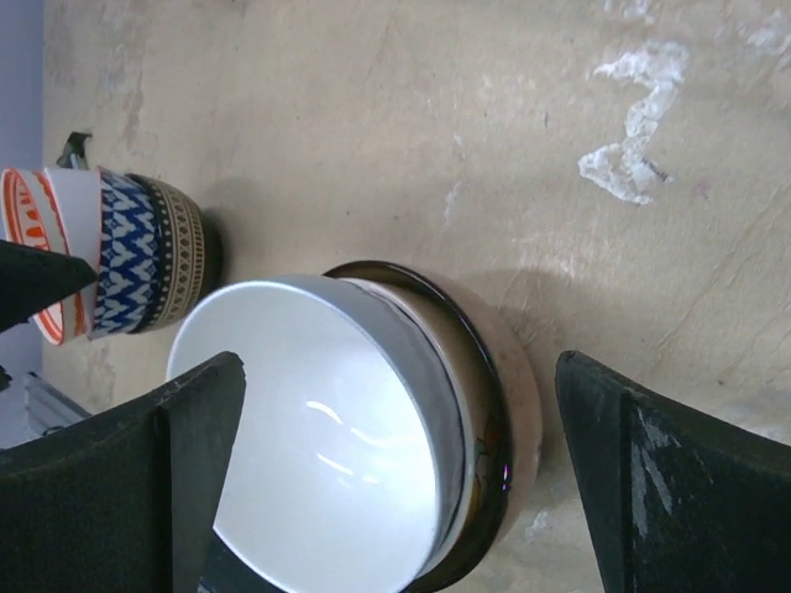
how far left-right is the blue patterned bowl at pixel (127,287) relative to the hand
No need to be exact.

Left: 168 mm.

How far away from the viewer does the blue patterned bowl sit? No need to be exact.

About 326 mm.

